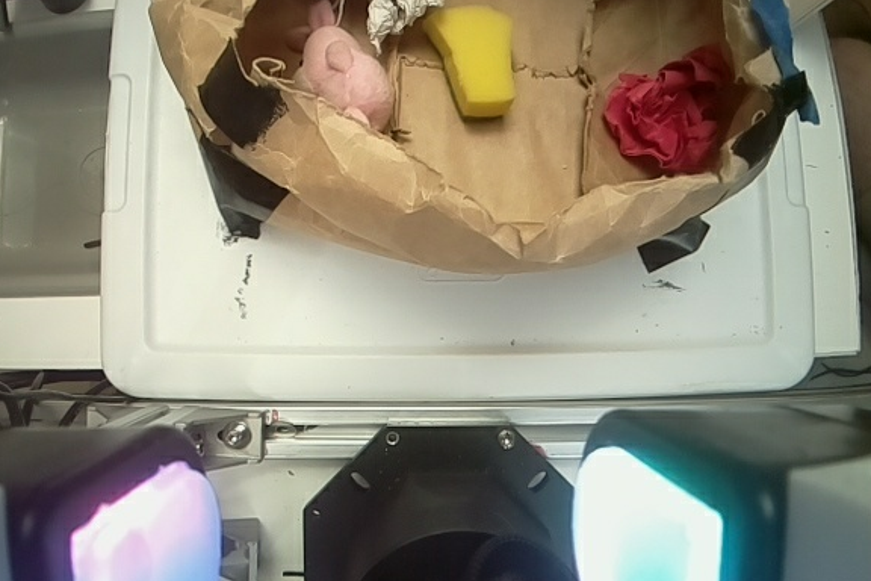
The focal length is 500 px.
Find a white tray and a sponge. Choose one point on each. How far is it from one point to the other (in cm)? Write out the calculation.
White tray: at (446, 320), depth ≈ 26.9 cm
Sponge: at (475, 59), depth ≈ 24.3 cm
Offset across the image ≈ 13.1 cm
Depth offset = 26.9 − 24.3 = 2.6 cm
Total distance = √(offset across the image² + depth offset²) = √(13.1² + 2.6²) = 13.4 cm
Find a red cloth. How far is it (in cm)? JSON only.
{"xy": [663, 114], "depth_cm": 24.0}
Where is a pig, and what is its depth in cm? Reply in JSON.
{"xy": [340, 70], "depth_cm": 22.8}
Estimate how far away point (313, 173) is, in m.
0.163
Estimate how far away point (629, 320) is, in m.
0.268
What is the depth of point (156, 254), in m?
0.275
